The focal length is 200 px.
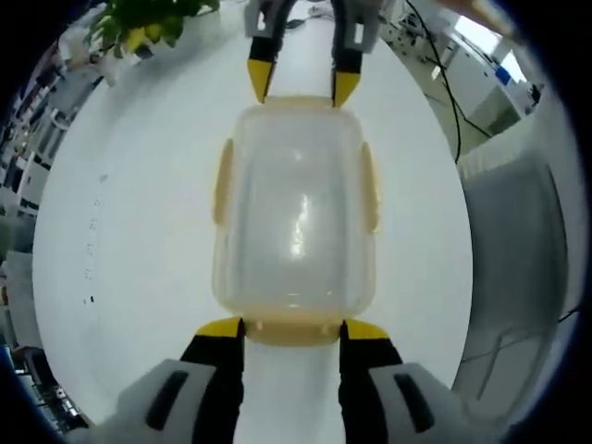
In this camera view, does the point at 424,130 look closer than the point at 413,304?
No

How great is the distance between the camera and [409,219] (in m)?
0.200

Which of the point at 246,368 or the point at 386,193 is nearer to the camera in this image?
the point at 246,368

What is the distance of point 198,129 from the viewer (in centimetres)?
22.6

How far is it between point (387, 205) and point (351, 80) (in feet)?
0.459

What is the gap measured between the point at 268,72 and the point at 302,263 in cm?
16.5

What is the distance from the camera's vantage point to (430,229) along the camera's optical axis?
19.8 cm

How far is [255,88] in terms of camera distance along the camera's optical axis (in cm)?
13.8

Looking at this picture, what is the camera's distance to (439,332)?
16.9 centimetres

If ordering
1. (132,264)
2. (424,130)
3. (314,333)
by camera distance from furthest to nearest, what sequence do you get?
1. (424,130)
2. (132,264)
3. (314,333)

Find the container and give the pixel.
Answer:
(296, 207)

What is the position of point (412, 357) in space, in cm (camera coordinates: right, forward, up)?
(14.4, 16.4, -15.5)

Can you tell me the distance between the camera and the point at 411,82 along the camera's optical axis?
26.6 cm

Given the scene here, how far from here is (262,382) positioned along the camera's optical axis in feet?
0.526

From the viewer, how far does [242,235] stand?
0.184 meters

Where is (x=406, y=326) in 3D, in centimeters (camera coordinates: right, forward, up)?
(12.9, 17.4, -10.9)

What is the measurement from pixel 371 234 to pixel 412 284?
0.077m

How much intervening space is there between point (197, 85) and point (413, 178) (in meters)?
0.387
